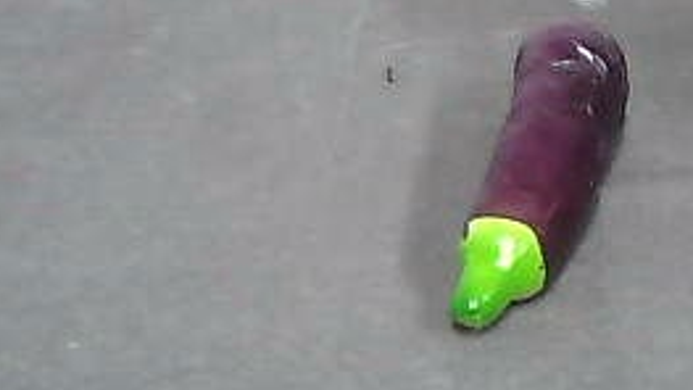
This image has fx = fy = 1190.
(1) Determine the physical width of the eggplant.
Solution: 3.8 cm
